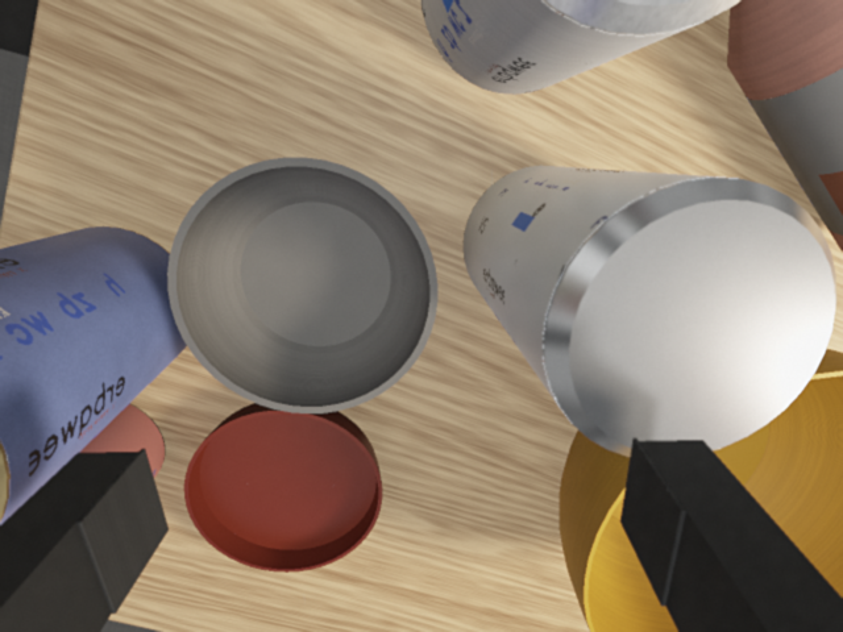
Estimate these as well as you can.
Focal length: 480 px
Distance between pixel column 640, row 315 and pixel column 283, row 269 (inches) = 5.9
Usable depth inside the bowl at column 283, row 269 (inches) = 1.2
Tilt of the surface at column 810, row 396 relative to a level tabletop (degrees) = 56
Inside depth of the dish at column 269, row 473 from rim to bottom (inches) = 0.5
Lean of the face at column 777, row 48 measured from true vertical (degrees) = 24
